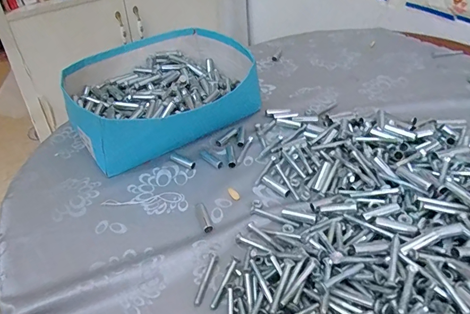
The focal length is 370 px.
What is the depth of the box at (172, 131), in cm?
62.2
